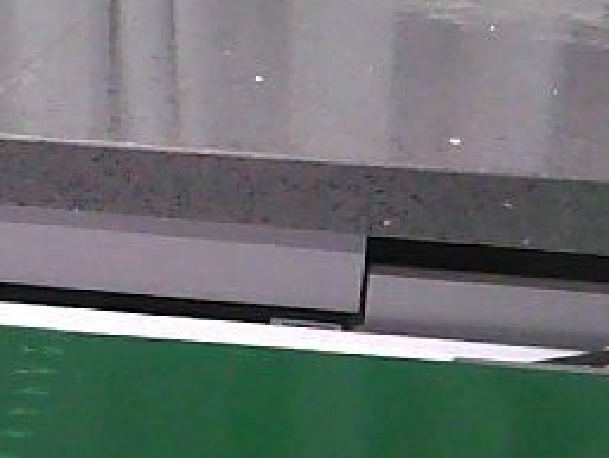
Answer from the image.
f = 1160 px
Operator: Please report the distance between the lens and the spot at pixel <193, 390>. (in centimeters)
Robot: 41.1
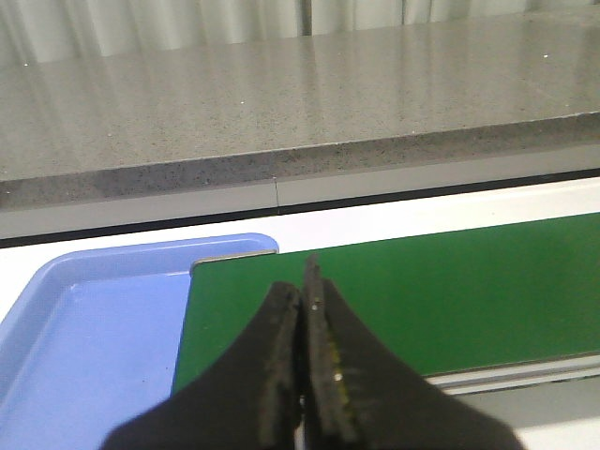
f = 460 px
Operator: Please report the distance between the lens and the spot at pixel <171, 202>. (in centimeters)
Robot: 59.7
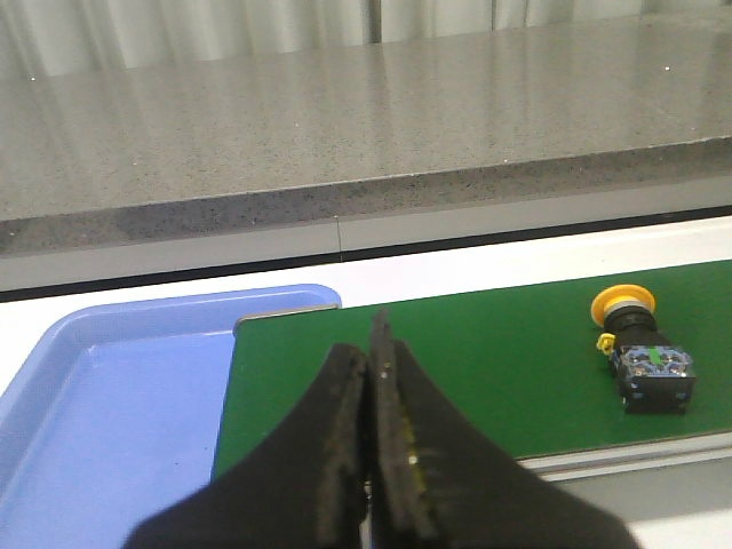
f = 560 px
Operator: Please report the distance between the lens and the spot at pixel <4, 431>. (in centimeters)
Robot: 41.0
